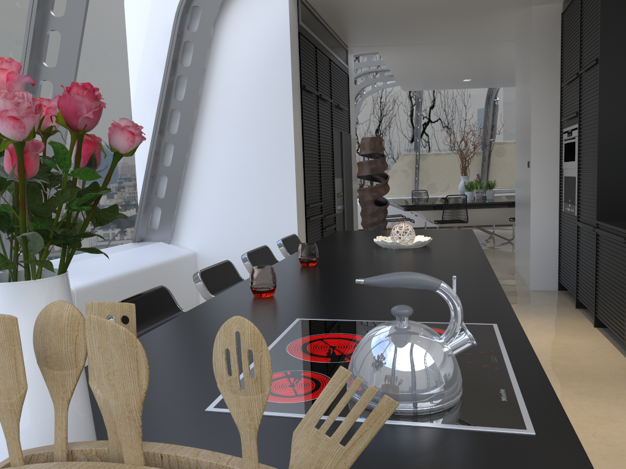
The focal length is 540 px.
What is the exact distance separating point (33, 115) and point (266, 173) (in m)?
4.13

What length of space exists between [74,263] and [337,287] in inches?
98.8

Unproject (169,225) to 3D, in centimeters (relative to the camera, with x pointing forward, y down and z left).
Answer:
(493, -8, 131)

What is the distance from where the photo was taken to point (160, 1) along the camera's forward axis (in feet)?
14.2

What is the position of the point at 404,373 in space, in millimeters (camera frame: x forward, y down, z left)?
(951, 244, -160)

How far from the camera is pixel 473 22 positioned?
5954 mm

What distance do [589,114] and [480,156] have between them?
8.13m

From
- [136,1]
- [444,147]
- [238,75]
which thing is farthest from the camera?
[444,147]

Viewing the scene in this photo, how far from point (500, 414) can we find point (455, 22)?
19.1 feet

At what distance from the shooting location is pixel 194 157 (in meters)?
4.89

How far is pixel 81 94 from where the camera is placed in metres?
0.71

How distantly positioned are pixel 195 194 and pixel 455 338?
4158 mm

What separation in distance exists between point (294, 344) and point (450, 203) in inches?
302

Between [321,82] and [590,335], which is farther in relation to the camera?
[321,82]

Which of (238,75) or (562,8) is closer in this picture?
(238,75)

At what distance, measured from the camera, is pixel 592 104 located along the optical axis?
4.31 m

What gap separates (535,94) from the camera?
552 cm

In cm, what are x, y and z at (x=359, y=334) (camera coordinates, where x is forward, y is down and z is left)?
(141, 26, -12)

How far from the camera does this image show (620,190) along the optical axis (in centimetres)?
416

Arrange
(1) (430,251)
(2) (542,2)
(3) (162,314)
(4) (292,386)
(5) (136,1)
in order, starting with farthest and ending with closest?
(2) (542,2) → (5) (136,1) → (1) (430,251) → (3) (162,314) → (4) (292,386)

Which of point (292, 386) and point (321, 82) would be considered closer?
point (292, 386)

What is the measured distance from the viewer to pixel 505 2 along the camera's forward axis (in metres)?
5.30

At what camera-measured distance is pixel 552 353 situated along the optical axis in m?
3.74
